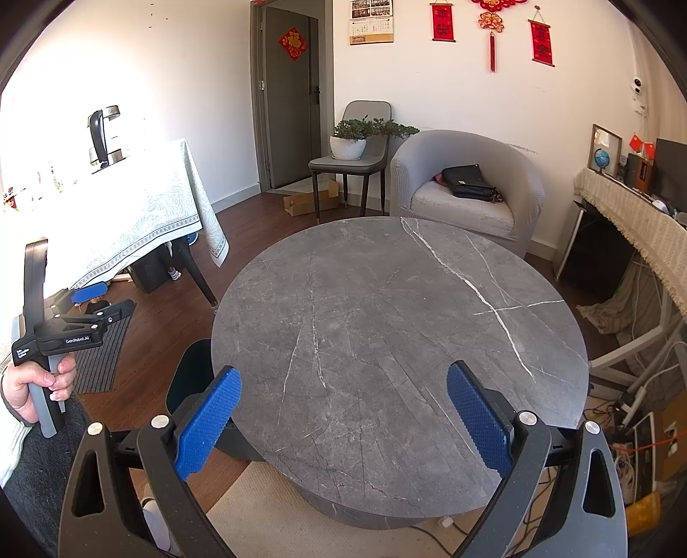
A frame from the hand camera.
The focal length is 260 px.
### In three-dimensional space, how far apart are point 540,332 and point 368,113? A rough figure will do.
169 cm

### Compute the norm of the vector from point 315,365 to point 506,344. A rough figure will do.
20 cm

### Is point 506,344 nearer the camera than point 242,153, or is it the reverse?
point 506,344

